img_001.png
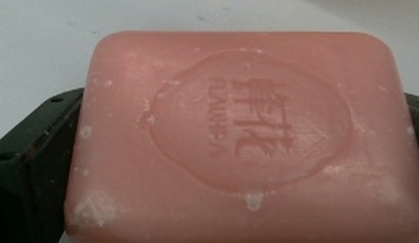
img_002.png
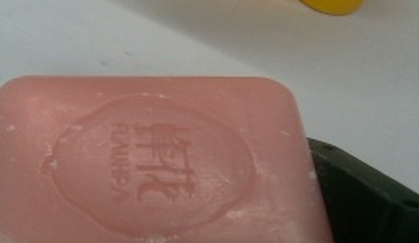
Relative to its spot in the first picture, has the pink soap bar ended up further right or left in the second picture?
Left
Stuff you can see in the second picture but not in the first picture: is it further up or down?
Up
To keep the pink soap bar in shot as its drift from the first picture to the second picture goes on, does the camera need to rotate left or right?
Left
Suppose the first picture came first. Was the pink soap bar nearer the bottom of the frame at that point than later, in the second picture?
No
